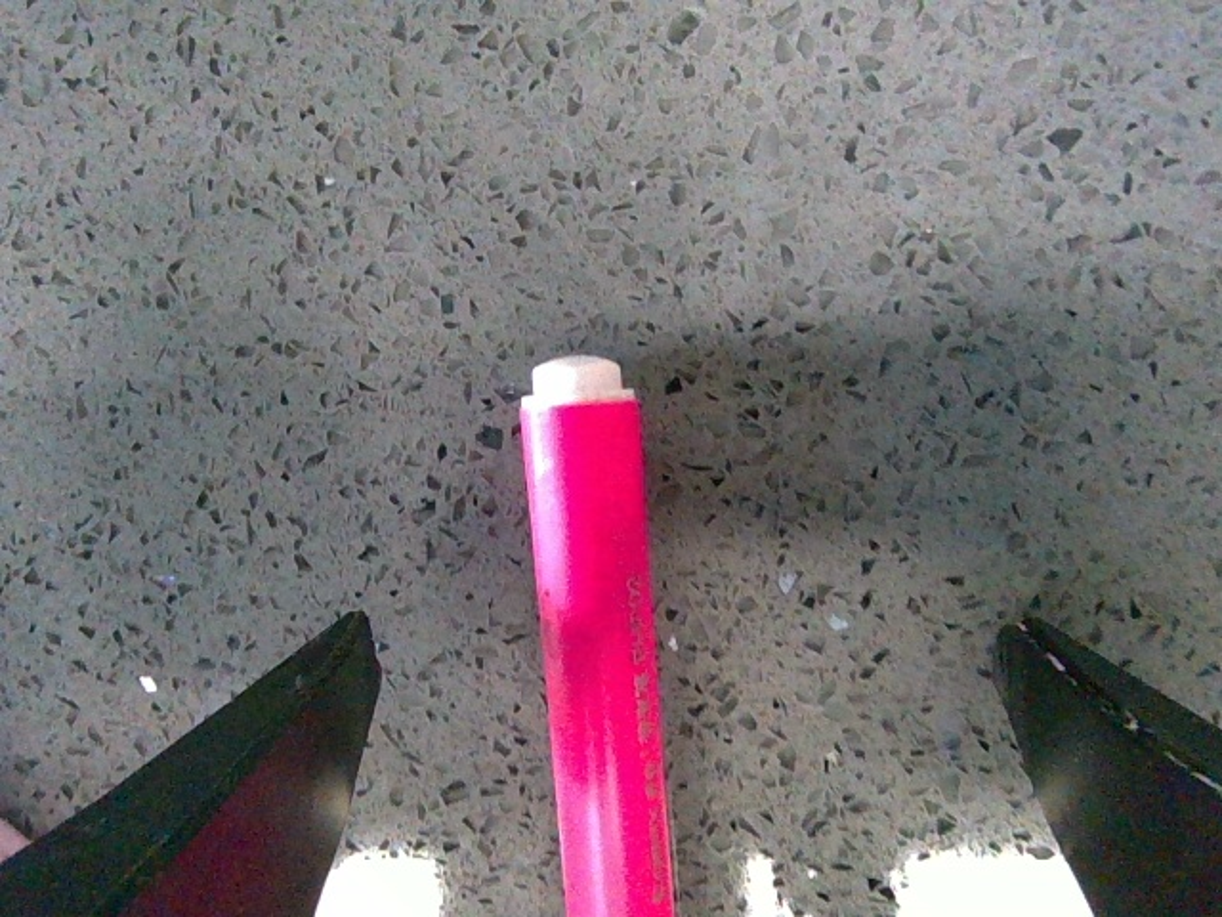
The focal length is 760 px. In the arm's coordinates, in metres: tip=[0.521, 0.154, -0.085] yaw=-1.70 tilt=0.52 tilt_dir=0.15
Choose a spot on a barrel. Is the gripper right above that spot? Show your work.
Barrel: at (594, 667)
Where the gripper would land: (671, 638)
Error right in the image ≈ -0.009 m
Error up in the image ≈ -0.003 m
Image right, in the arm's axes = (cos(yaw), sin(yaw)) = (cos(-1.70), sin(-1.70)) = (-0.129, -0.992)
Image up, in the arm's axes = (-sin(yaw), cos(yaw)) = (0.992, -0.129)
Move = error right · image right + error up · image up = -0.009 · (-0.129, -0.992) + (-0.003) · (0.992, -0.129) = (-0.002, 0.009) m
Target = tip + move = (0.521, 0.154) + (-0.002, 0.009) = (0.519, 0.163) m
Length of the move = √((-0.002)² + 0.009²) = 0.009 m
Lined up (within 0.02 m)? 0.009 < 0.02, so yes
